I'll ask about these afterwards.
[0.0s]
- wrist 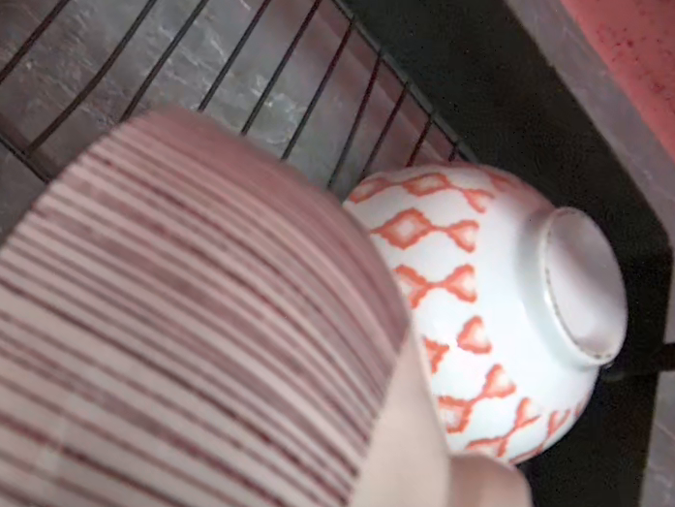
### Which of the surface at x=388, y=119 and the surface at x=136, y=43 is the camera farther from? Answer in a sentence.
The surface at x=388, y=119 is deeper.

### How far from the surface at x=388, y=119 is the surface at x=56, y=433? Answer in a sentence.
The distance is about 28.2 centimetres.

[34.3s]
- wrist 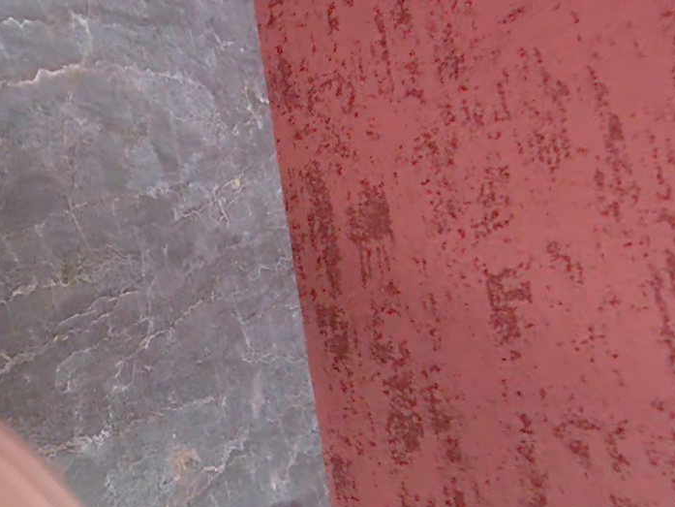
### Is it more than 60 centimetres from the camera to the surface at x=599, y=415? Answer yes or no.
no

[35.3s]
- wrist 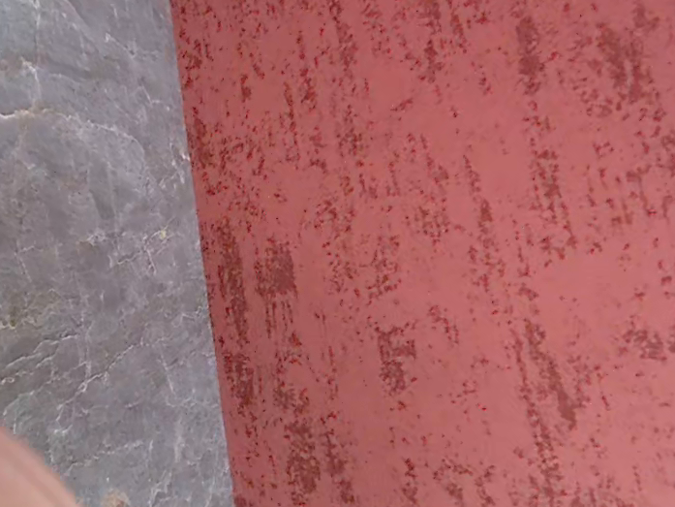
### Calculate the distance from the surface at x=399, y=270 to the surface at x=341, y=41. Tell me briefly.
About 16.7 centimetres, straight-line.

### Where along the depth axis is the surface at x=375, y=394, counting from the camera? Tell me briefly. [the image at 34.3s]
Depth: 48.1 centimetres.

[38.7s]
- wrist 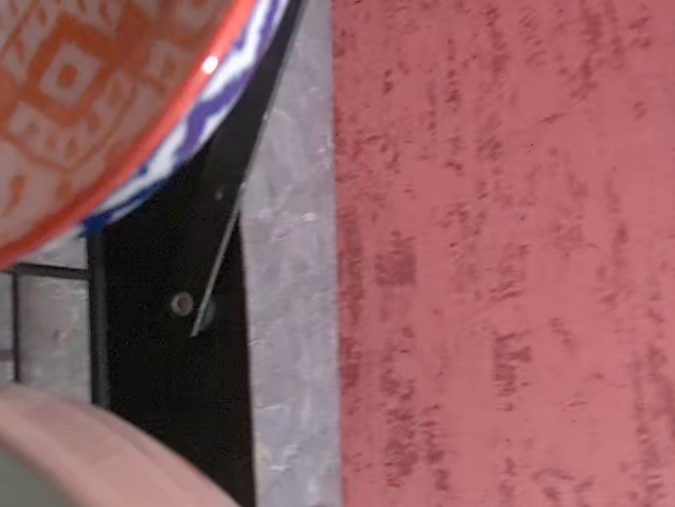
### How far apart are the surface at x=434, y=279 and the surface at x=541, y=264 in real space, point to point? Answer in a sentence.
They're about 7.1 centimetres apart.

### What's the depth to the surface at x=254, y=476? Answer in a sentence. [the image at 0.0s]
It's 6.2 centimetres away.

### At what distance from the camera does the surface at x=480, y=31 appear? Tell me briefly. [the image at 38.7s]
Roughly 57.4 centimetres.

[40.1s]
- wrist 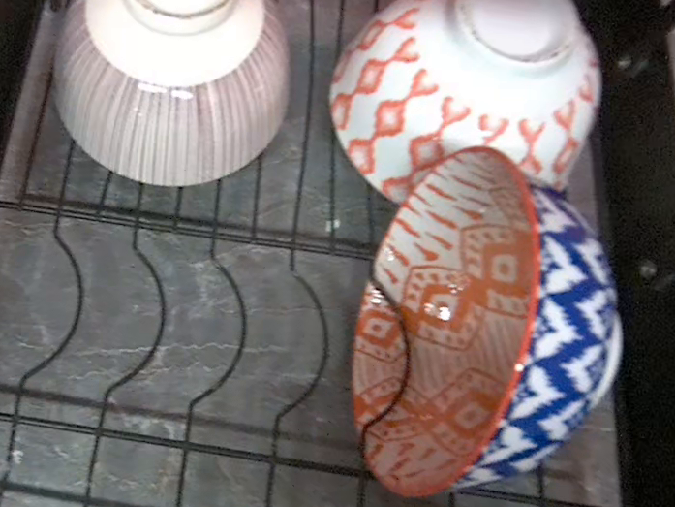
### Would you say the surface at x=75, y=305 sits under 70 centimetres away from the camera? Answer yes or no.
yes

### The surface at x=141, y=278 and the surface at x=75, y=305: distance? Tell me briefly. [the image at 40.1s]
roughly 3.3 centimetres

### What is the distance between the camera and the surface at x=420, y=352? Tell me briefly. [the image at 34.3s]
47.0 centimetres, roughly.

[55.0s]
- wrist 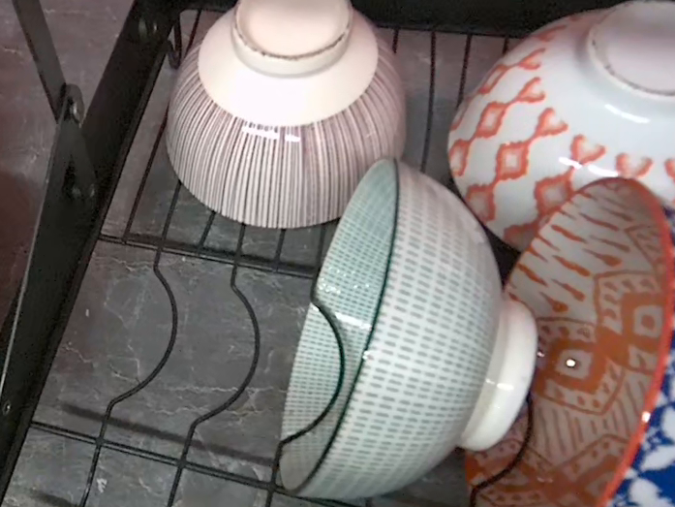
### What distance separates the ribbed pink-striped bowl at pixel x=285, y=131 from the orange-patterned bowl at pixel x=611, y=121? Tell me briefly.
11.7 centimetres

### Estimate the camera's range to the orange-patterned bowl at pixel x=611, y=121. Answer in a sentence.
I'd estimate 28.5 centimetres.

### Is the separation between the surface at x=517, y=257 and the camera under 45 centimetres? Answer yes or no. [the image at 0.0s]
yes

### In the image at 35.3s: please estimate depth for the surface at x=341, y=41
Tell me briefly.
Somewhere near 52.3 centimetres.

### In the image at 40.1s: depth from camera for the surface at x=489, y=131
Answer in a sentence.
The surface at x=489, y=131 sits about 29.6 centimetres away.

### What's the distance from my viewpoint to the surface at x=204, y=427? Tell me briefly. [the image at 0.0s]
Depth: 6.1 centimetres.

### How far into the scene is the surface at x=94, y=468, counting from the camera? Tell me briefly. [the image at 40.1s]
25.5 centimetres or so.

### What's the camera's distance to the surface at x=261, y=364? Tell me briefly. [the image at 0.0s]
About 6.6 centimetres.

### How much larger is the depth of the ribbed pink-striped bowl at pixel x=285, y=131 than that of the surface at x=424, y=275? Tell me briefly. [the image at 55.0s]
8.7 centimetres.

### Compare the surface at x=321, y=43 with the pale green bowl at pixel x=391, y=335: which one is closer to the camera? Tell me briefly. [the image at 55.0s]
The pale green bowl at pixel x=391, y=335, it seems.

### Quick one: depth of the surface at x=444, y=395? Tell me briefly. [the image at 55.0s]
Estimated at 19.5 centimetres.

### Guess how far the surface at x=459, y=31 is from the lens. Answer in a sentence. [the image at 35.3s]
I'd say 50.4 centimetres.

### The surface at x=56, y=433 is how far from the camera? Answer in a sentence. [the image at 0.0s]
I'd estimate 5.4 centimetres.

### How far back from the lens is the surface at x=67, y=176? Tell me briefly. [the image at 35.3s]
Maybe 30.5 centimetres.

